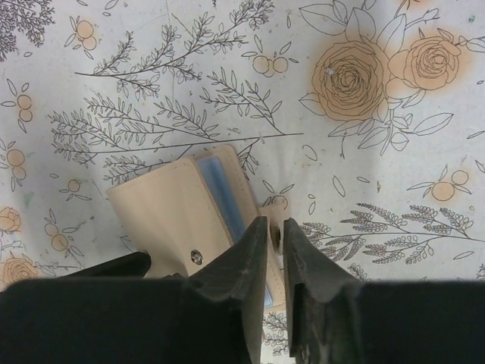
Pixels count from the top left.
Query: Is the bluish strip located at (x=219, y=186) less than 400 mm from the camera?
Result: yes
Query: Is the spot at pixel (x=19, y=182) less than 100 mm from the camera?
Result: no
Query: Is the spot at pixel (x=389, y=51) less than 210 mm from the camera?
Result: yes
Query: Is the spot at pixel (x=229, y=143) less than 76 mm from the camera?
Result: no
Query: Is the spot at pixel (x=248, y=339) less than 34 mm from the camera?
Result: no
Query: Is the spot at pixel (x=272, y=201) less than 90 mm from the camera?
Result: no
